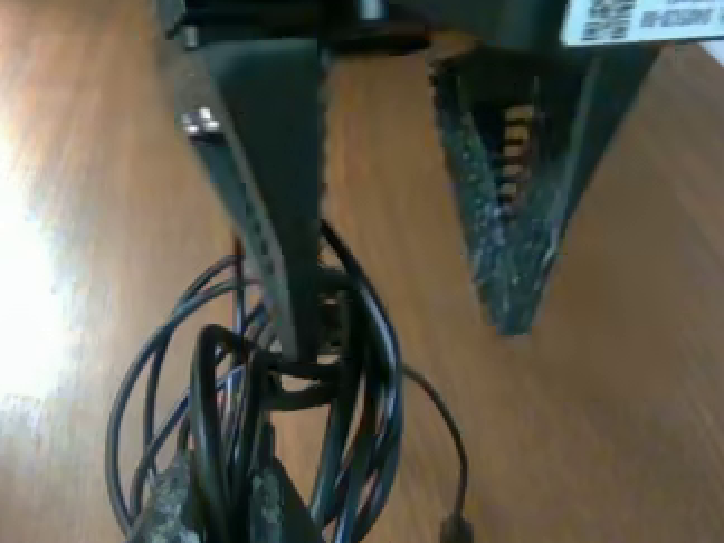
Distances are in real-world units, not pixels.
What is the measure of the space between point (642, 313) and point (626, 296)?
1.7 cm

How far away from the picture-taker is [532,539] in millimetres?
398

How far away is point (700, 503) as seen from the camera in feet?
1.405

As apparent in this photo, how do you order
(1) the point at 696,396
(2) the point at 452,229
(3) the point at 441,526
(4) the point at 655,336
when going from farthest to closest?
(2) the point at 452,229 > (4) the point at 655,336 > (1) the point at 696,396 > (3) the point at 441,526

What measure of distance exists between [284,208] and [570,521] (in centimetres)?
32.3

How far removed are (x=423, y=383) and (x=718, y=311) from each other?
22.3 centimetres

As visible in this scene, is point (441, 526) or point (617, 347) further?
point (617, 347)

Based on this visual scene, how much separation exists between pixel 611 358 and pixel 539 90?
351 mm

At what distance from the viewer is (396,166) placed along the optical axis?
612 millimetres

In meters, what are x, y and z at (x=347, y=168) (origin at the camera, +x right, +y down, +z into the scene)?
(-0.014, -0.085, 0.602)

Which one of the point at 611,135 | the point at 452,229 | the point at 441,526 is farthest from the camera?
the point at 452,229

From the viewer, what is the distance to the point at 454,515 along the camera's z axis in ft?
1.295

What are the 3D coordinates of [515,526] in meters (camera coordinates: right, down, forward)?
(0.076, 0.131, 0.401)

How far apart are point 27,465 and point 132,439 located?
0.058 metres

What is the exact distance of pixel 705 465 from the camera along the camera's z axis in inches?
17.58

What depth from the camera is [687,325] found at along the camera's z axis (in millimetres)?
526

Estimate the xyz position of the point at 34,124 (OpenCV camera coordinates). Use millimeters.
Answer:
(-288, -129, 597)

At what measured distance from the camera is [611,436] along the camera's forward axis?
17.77 inches

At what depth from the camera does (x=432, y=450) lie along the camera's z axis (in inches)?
16.75

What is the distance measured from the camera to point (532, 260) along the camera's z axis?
7.25 inches

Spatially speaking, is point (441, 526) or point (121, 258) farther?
point (121, 258)

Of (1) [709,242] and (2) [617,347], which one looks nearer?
(2) [617,347]

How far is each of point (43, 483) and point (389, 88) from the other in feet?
1.573
